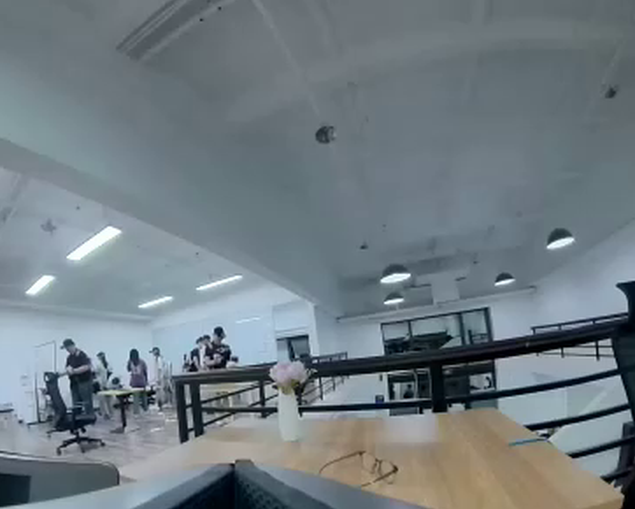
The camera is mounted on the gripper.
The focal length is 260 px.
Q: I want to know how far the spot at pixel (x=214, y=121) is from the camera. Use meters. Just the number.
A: 2.61
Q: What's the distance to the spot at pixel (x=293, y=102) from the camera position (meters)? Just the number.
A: 2.70
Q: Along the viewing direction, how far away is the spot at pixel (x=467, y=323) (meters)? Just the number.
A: 6.22
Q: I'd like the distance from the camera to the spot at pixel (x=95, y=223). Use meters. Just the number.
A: 3.06
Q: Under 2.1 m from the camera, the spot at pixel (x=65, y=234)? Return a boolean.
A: false
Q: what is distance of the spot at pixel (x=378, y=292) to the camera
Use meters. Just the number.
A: 6.65
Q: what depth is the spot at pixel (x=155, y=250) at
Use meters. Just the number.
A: 4.00
